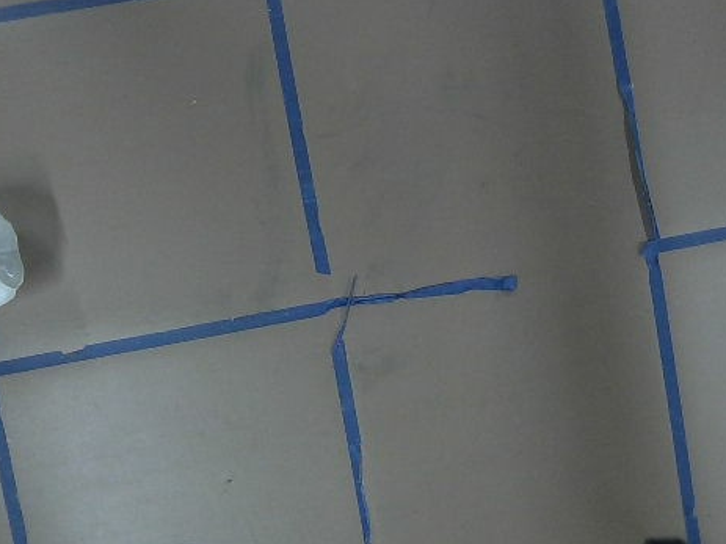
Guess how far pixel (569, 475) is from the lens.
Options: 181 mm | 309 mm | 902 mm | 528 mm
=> 528 mm
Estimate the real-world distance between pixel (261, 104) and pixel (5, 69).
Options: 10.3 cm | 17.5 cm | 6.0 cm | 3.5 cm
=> 17.5 cm
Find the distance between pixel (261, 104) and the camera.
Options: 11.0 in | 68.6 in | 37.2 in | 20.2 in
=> 20.2 in
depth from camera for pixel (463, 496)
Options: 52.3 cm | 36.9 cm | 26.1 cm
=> 52.3 cm
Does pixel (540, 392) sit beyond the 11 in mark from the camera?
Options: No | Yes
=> Yes
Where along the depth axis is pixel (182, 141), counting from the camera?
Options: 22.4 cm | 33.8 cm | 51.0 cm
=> 51.0 cm
